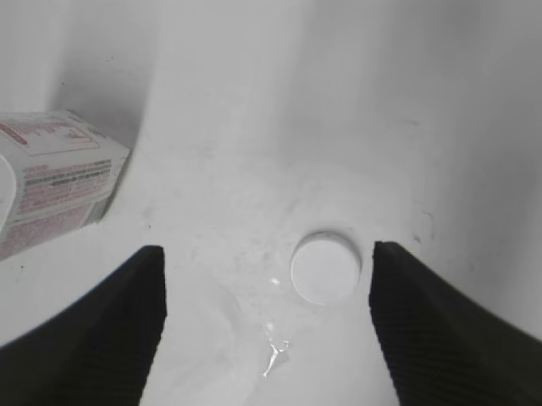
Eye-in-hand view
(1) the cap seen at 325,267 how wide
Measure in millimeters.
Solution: 40
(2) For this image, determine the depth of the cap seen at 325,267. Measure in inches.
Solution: 9.3
